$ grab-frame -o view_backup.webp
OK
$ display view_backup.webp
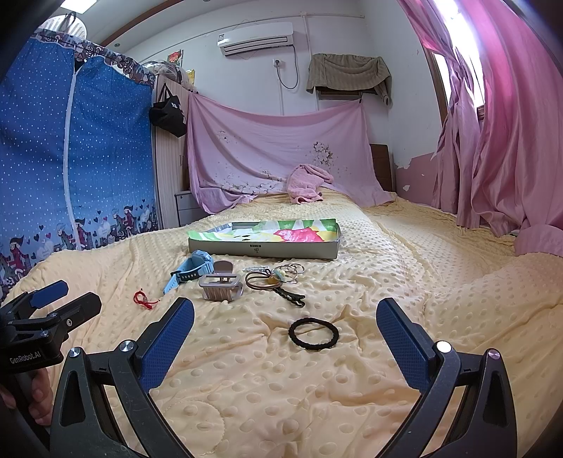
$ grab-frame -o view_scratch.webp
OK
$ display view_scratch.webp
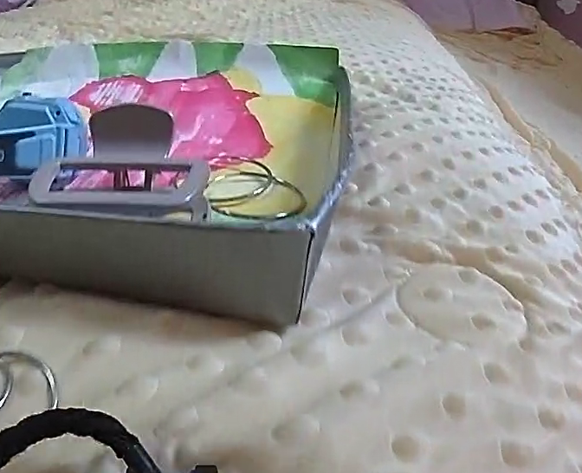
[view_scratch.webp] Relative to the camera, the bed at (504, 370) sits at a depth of 6.0 in.
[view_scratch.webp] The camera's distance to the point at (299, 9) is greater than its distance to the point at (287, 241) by 25.3 in.
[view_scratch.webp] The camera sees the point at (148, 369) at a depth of 5.4 in.
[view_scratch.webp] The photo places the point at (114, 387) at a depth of 5.1 in.
